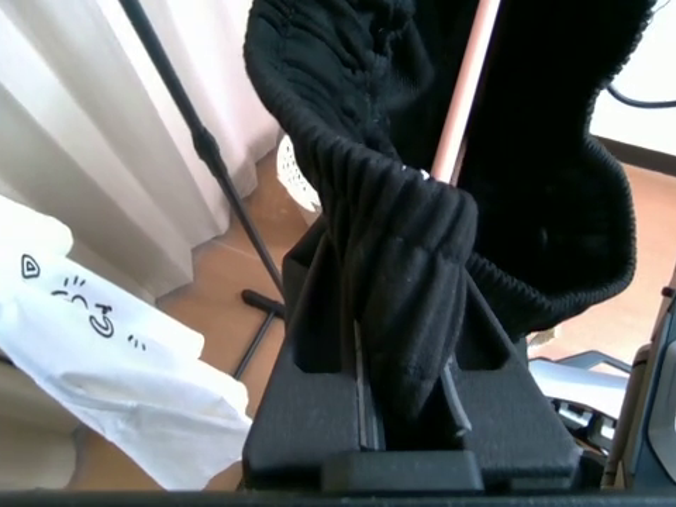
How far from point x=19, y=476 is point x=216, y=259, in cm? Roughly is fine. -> 79 centimeters
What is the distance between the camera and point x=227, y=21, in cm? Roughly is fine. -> Point x=227, y=21 sits about 126 centimeters away.
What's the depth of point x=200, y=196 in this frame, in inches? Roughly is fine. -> I'd say 56 inches.
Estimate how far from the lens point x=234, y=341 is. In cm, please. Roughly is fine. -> It's 143 centimeters away.
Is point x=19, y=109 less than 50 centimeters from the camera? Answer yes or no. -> no
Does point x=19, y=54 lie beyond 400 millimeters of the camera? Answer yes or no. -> yes
